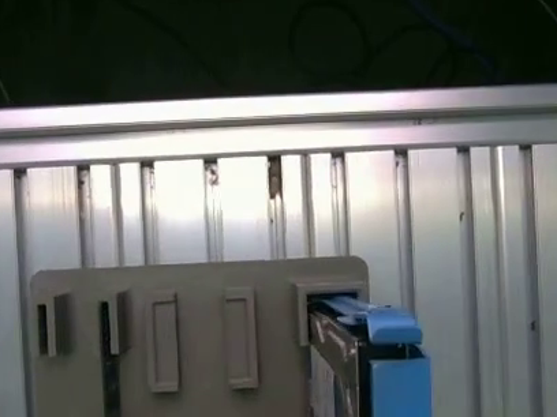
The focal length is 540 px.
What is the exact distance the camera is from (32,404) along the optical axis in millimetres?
324

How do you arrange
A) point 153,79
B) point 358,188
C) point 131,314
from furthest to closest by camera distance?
point 153,79 > point 358,188 > point 131,314

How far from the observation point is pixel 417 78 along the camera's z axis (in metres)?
1.229

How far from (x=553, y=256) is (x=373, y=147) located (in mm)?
134

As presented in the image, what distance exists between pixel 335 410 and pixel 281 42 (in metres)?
1.096

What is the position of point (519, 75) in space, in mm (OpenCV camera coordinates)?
(531, -291, 1238)

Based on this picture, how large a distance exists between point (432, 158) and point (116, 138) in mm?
199

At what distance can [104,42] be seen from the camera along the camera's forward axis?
47.63 inches

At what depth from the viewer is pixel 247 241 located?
33.9 centimetres

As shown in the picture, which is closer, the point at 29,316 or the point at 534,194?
the point at 29,316

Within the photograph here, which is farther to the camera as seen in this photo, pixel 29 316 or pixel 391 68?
pixel 391 68

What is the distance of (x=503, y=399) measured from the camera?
1.106 ft

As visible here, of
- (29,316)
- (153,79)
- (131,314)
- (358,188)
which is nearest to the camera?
(29,316)

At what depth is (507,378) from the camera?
0.339 metres

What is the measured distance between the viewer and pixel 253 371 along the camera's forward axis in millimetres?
314

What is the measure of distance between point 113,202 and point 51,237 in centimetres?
4.5

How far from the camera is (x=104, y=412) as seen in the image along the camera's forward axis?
0.293 m

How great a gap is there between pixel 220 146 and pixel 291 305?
0.109m

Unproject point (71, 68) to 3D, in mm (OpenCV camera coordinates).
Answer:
(-454, -306, 1204)

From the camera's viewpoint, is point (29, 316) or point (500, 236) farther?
point (500, 236)

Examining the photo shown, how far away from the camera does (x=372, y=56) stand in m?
1.227

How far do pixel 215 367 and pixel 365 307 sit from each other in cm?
13.0

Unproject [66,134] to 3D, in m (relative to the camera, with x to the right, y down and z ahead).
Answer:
(-0.134, -0.047, 0.342)
